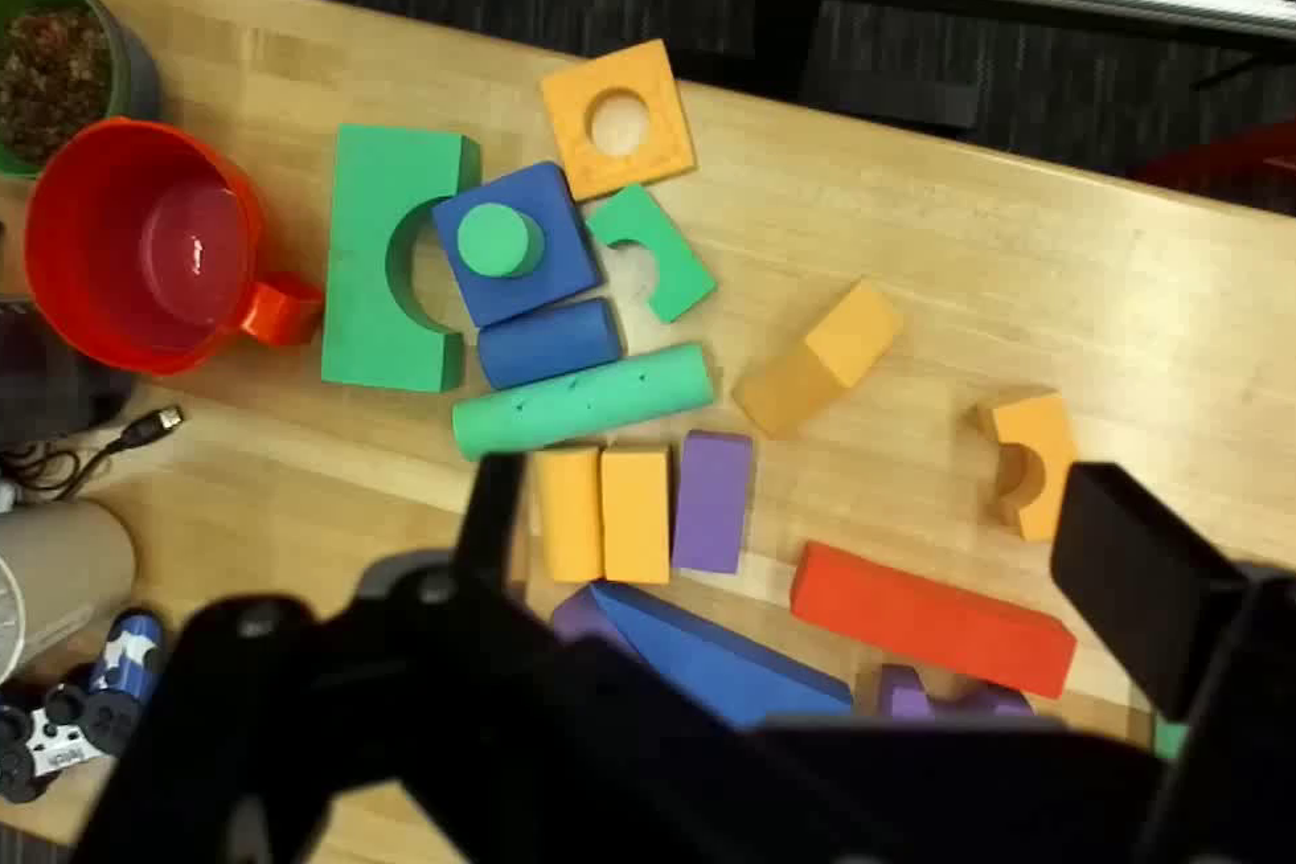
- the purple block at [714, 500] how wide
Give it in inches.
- Looks like 1.3 inches.
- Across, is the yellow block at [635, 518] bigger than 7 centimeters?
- Nope
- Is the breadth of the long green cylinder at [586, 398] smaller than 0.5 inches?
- Nope
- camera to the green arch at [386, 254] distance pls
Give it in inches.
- Roughly 17.8 inches from the viewpoint.
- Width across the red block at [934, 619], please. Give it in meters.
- Looks like 0.037 meters.
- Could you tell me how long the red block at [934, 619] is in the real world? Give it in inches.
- around 4.8 inches
